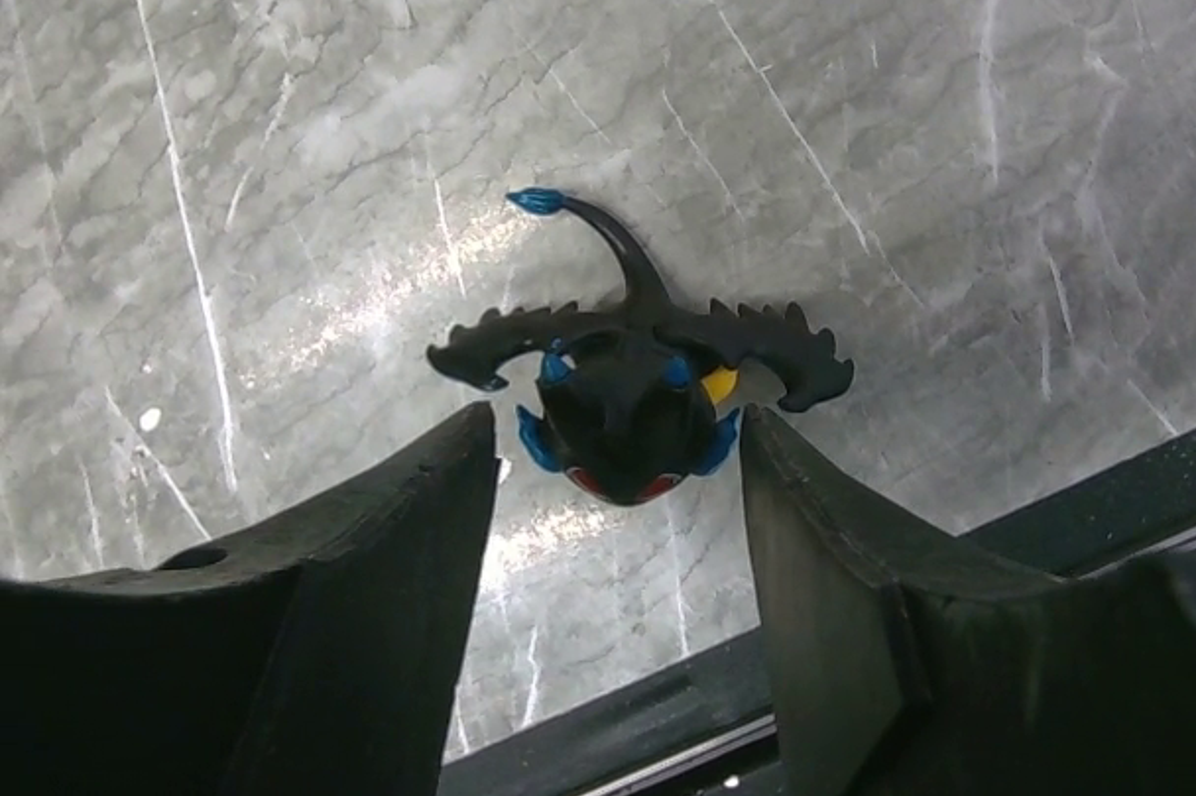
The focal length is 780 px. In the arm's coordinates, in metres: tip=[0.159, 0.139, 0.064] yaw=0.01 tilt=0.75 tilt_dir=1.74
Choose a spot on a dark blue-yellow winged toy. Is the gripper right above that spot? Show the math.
Dark blue-yellow winged toy: at (636, 374)
Going straight down, the gripper lands at: (618, 421)
Gap right in the picture ≈ 0.003 m
Gap up in the picture ≈ 0.009 m
Picture right, in the arm's axes = (cos(yaw), sin(yaw)) = (cos(0.01), sin(0.01)) = (1.000, 0.010)
Picture up, in the arm's axes = (-sin(yaw), cos(yaw)) = (-0.010, 1.000)
Move = gap right * picture right + gap up * picture up = 0.003 * (1.000, 0.010) + 0.009 * (-0.010, 1.000) = (0.003, 0.009) m
Target = tip + move = (0.159, 0.139) + (0.003, 0.009) = (0.162, 0.148) m
Length of the move = sqrt(0.003^2 + 0.009^2) = 0.009 m
Lined up (within 0.02 m)? 0.009 < 0.02, so yes
